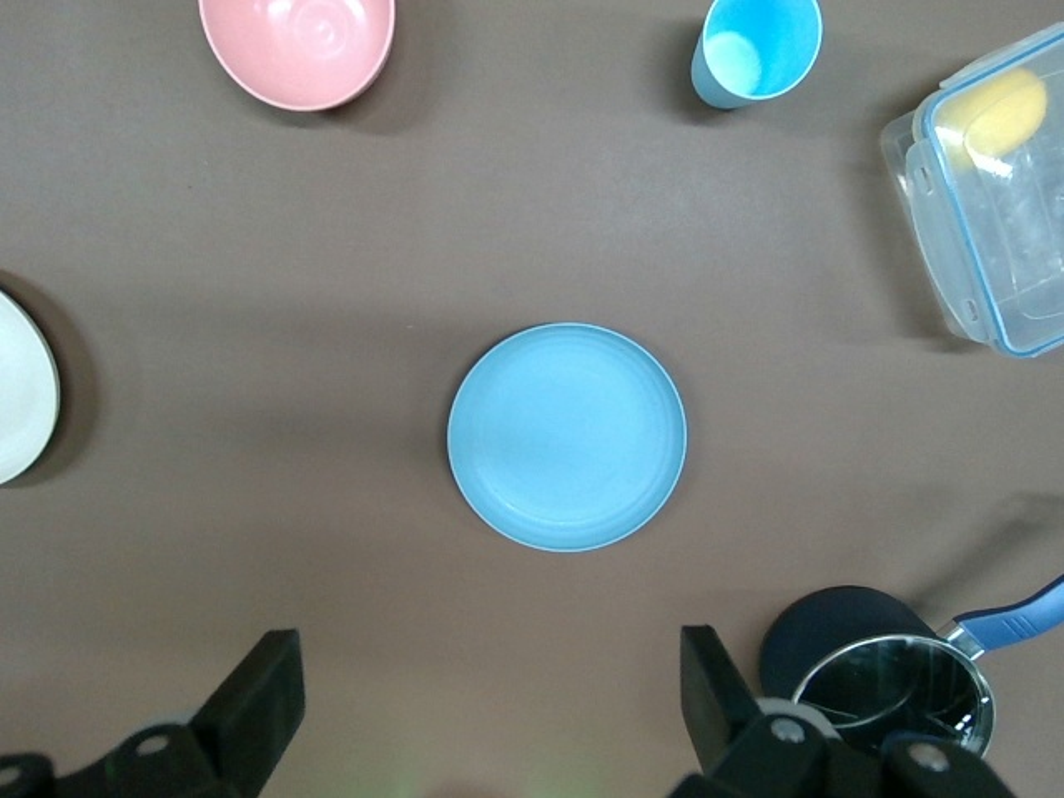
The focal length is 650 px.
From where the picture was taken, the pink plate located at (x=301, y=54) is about 49 cm away.
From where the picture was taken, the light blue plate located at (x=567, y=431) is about 55 cm away.
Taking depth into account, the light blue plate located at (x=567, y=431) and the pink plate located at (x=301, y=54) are 37 cm apart.
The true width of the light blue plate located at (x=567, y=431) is 20 cm.
